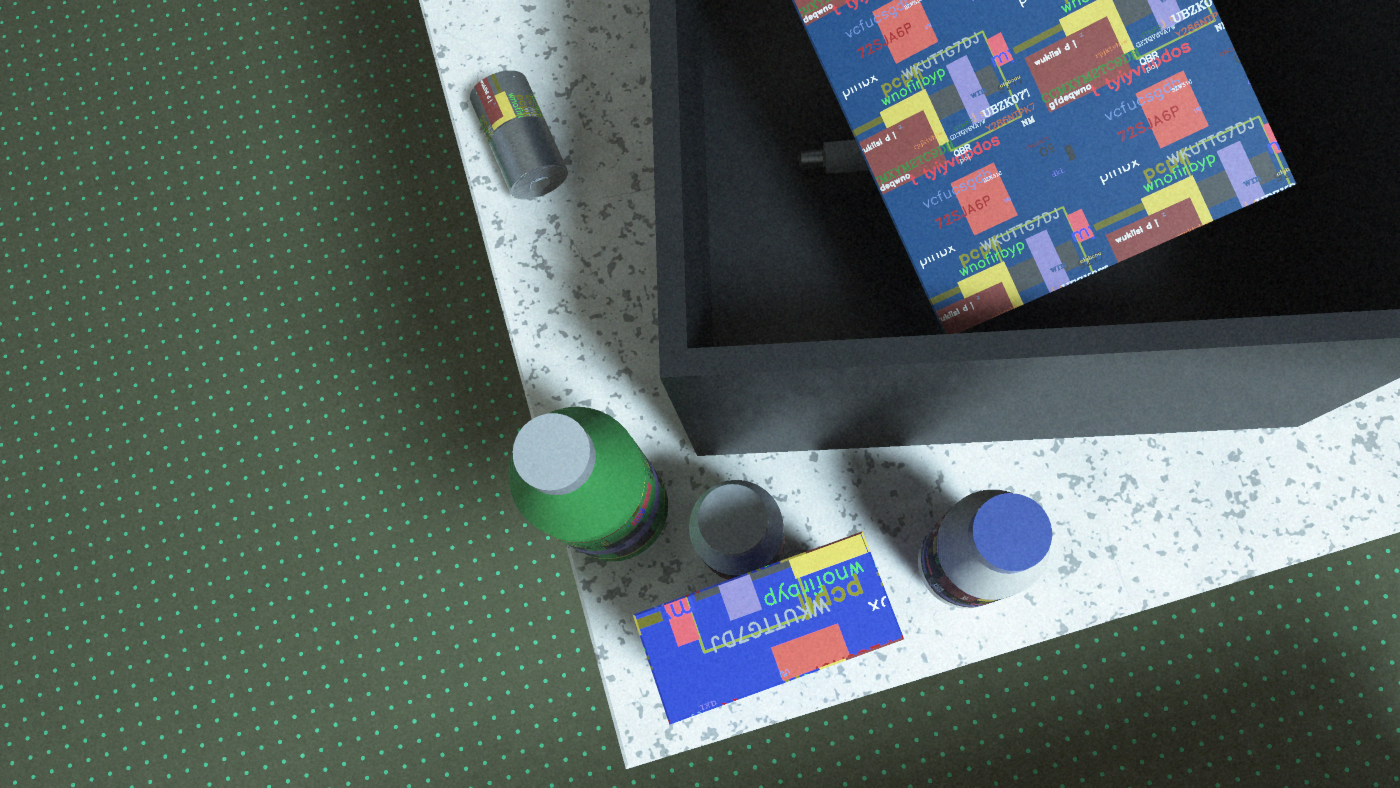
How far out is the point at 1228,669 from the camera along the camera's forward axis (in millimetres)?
1249

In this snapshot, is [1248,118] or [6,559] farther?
[6,559]

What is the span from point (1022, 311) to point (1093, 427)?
7.4 centimetres

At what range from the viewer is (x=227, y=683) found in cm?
133.1

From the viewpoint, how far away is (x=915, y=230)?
52.0cm

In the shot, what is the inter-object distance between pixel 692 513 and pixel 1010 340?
171mm

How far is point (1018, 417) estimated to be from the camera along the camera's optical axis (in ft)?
1.78

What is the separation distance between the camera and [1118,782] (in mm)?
1233

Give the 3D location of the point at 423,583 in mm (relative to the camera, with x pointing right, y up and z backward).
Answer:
(-312, -214, -1339)

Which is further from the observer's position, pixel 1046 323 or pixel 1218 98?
pixel 1046 323

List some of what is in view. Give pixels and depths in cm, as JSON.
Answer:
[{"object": "box", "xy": [767, 627], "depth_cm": 41.8}]

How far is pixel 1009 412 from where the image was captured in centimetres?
53.0

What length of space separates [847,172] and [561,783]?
34.22 inches

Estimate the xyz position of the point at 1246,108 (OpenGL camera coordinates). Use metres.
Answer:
(0.220, 0.115, -0.476)

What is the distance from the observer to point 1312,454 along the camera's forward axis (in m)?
0.58

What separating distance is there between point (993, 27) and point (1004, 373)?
0.15 metres

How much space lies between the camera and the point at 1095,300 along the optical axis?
0.61 m

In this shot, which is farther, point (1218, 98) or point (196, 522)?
point (196, 522)
